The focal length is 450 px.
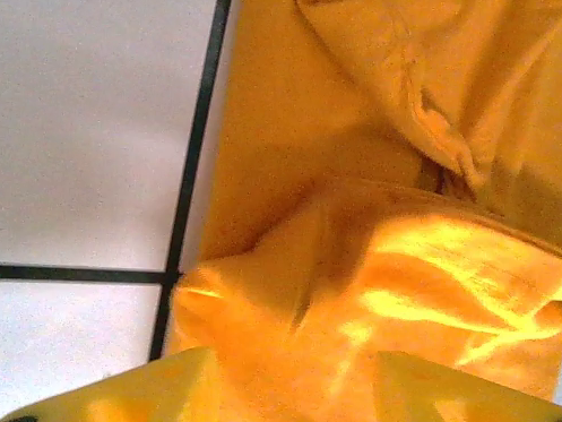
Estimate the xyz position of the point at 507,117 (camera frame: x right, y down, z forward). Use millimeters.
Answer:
(90, -37, 176)

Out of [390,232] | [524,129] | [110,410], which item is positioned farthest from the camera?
[524,129]

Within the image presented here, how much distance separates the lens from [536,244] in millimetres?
143

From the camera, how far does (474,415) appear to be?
0.07 meters

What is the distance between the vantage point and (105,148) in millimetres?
109

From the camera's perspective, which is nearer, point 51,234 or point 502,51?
point 51,234

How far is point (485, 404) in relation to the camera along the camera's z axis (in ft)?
0.23

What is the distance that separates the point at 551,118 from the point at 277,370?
0.521 ft

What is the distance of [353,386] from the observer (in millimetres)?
153

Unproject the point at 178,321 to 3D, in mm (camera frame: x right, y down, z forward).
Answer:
(-27, 29, 118)

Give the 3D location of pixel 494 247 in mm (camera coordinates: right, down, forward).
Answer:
(68, 12, 141)

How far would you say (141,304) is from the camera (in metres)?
0.12

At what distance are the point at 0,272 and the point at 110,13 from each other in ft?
0.21

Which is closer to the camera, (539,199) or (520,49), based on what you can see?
(520,49)

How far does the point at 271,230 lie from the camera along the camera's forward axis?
131 mm

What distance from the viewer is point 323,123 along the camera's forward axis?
0.14m

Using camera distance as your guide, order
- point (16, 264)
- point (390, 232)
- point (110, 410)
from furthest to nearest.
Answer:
point (390, 232)
point (16, 264)
point (110, 410)

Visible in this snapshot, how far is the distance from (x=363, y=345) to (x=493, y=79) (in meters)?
0.11

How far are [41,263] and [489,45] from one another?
0.543 feet

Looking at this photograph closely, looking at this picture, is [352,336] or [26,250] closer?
[26,250]

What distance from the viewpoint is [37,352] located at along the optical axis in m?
0.11

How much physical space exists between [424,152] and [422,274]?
0.04 metres

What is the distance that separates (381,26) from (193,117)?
60 millimetres
